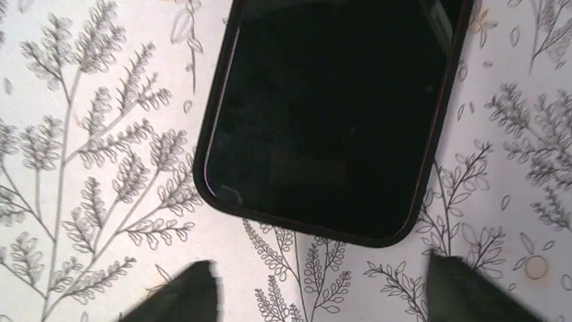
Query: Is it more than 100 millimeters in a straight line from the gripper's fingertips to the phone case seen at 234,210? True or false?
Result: false
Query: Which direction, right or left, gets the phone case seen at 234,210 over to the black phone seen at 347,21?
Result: right
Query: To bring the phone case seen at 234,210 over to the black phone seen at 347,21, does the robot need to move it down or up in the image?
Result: up
